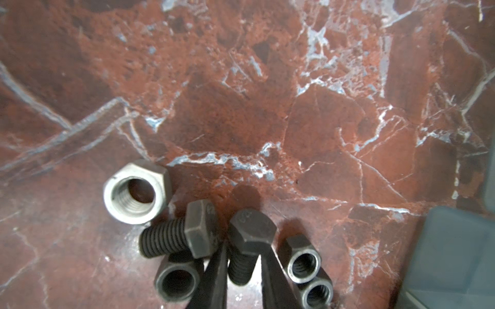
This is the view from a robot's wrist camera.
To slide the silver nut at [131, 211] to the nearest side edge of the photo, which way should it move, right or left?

left

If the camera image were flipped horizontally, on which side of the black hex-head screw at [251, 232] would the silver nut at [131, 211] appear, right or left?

right

